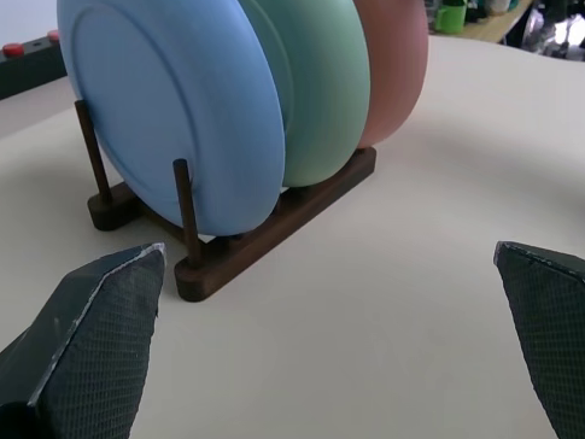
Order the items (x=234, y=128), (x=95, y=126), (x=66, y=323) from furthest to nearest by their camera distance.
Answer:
(x=95, y=126)
(x=234, y=128)
(x=66, y=323)

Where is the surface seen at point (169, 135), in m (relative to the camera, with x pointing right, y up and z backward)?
(-0.065, 0.044, -0.251)

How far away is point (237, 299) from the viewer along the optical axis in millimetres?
306

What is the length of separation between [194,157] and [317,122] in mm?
74

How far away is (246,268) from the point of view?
0.33 metres

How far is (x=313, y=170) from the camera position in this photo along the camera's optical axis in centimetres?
30.8

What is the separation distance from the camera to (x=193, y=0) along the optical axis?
7.83 inches

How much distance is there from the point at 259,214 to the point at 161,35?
0.10 metres

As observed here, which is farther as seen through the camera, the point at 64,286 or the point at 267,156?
the point at 267,156

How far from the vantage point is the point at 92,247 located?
1.117 feet

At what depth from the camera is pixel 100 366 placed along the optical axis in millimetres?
69

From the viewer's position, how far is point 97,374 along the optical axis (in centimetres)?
6.8

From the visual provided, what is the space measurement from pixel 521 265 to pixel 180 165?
0.19m

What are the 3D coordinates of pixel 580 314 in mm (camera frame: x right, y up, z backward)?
(45, -15, -74)

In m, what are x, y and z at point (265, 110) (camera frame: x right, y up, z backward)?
(-0.013, 0.051, -0.223)

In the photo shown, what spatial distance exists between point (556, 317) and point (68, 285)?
80mm

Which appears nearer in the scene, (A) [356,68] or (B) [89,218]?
(A) [356,68]

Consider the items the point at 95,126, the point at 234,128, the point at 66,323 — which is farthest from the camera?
the point at 95,126

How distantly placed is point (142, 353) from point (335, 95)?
0.662ft

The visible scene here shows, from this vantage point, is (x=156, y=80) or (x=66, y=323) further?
(x=156, y=80)

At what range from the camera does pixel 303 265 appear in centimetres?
33.2

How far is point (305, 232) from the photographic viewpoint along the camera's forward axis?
36.1 cm

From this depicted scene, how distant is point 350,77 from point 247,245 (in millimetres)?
123
